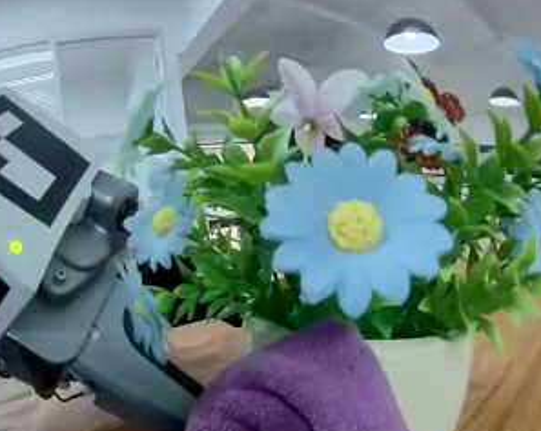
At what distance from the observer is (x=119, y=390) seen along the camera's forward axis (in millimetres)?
81

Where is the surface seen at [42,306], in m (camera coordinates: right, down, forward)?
(-0.086, 0.029, 0.079)

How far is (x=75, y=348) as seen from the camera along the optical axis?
0.077 m

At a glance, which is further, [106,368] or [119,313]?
[119,313]

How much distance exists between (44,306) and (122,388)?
46 millimetres

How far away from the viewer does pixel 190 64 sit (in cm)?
281.7

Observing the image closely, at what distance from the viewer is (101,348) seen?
0.281ft

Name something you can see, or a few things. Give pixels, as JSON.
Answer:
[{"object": "pot", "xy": [430, 377]}]

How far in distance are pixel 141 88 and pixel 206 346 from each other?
365.7 centimetres

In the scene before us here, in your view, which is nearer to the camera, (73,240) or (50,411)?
(73,240)

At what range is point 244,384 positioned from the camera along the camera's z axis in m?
0.082

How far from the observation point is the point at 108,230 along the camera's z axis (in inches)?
4.55

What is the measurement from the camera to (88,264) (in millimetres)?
97

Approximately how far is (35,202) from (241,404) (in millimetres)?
100

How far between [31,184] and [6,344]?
0.200 ft

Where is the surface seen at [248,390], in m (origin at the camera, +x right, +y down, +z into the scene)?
(-0.006, 0.059, 0.080)

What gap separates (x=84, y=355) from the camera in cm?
7.9
